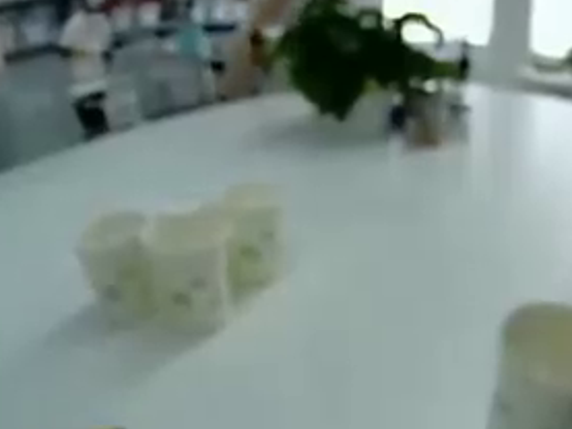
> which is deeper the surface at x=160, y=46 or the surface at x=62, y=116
the surface at x=160, y=46
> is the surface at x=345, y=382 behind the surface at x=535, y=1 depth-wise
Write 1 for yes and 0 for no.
0
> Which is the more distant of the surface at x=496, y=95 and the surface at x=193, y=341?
the surface at x=496, y=95
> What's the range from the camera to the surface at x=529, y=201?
~57.9 centimeters
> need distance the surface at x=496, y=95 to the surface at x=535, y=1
~398.4 centimeters
